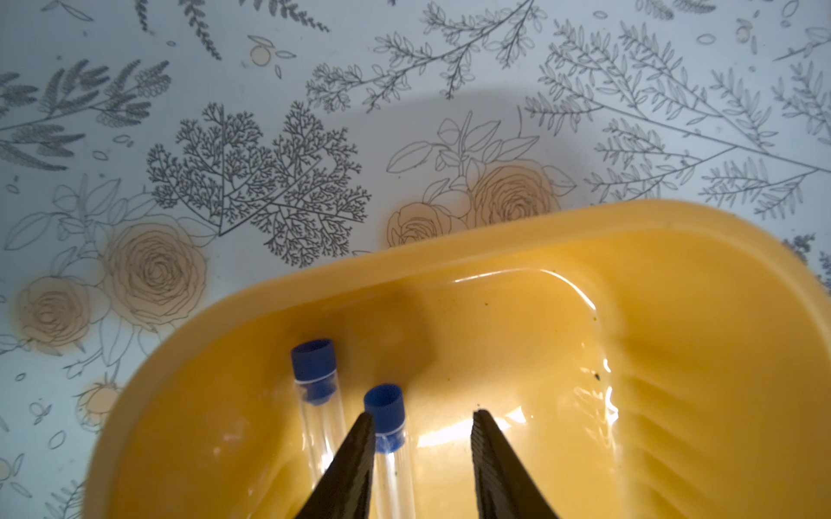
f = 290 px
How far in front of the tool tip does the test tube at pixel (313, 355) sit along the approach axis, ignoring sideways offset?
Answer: 2.1 centimeters
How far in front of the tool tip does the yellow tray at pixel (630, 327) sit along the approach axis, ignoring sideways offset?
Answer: 2.7 centimeters
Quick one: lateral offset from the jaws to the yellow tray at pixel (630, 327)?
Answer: Right: 8.2 centimeters
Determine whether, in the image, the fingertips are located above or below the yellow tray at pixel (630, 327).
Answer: Below
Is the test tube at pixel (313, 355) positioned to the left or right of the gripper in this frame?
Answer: Left
